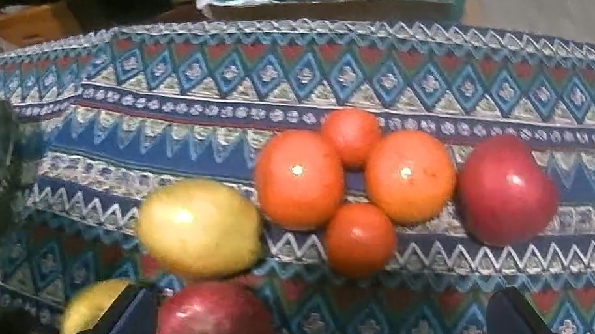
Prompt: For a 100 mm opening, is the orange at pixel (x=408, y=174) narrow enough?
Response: Yes.

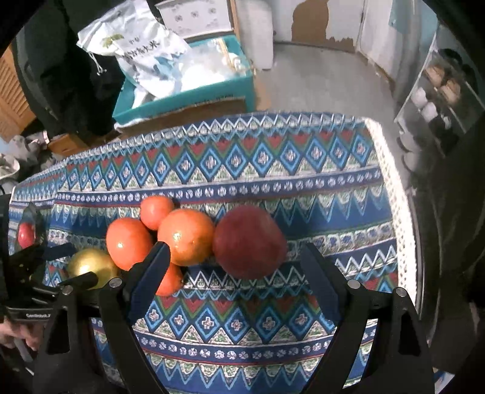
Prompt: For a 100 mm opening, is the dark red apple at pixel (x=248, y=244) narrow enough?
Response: Yes.

